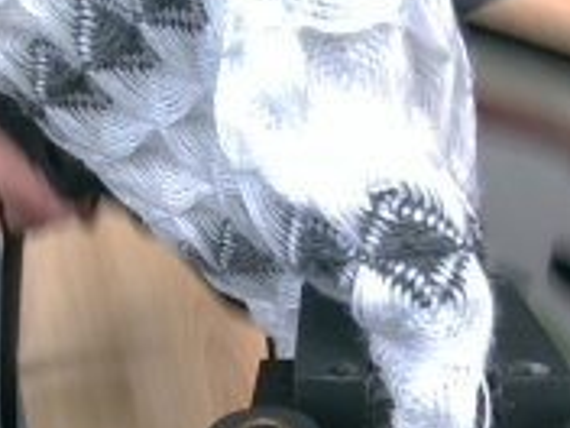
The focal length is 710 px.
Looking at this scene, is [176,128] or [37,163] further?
[37,163]

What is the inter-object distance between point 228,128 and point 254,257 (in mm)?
24

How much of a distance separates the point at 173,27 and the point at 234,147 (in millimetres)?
18

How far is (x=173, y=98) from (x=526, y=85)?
7.0cm

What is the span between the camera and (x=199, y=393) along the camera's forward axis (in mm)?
422

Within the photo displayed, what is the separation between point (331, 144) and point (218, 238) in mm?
28

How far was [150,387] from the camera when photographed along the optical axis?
0.434 metres

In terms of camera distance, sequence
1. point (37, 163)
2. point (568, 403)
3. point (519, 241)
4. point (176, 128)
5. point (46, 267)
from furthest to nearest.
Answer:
1. point (46, 267)
2. point (37, 163)
3. point (519, 241)
4. point (176, 128)
5. point (568, 403)

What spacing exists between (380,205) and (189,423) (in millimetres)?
366

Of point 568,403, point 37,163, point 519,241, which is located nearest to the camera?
point 568,403

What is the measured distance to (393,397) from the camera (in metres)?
0.077

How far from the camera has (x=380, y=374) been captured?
0.079 m

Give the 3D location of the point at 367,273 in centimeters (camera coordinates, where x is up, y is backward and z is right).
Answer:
(-0.7, -7.9, 0.9)

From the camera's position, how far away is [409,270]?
3.03 inches

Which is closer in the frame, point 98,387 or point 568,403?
point 568,403

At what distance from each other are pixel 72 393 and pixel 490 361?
0.411 m

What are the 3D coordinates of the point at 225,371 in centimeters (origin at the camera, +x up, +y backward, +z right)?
(-9.6, -42.6, -3.6)

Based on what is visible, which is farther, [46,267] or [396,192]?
[46,267]

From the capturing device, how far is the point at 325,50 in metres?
0.078

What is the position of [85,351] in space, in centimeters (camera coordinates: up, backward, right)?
(-8.9, -46.0, -12.8)

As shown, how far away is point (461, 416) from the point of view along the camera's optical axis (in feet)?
0.242

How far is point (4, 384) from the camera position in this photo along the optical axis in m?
0.461

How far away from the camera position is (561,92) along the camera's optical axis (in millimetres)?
127
